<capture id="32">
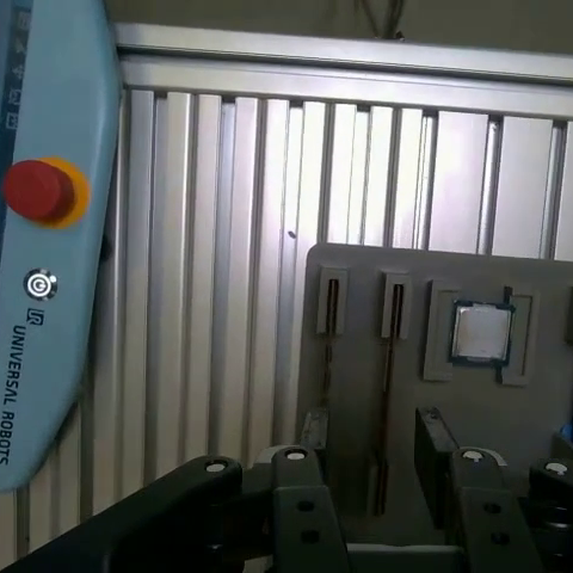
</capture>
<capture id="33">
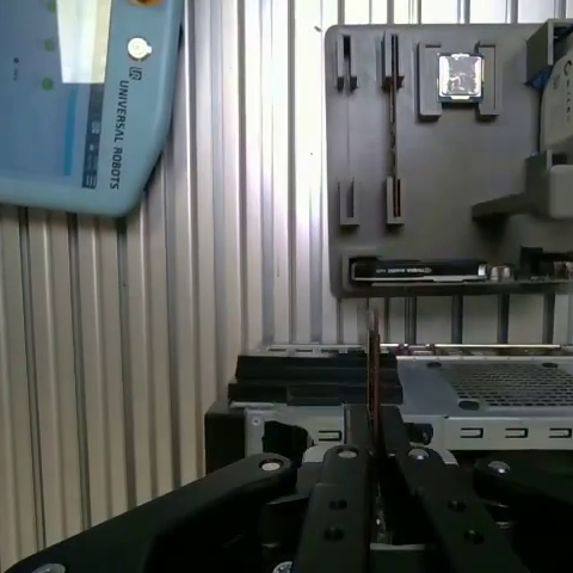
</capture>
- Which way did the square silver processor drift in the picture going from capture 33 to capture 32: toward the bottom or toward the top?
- toward the bottom
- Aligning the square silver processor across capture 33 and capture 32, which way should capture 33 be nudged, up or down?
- down
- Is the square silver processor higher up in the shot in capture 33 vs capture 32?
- yes
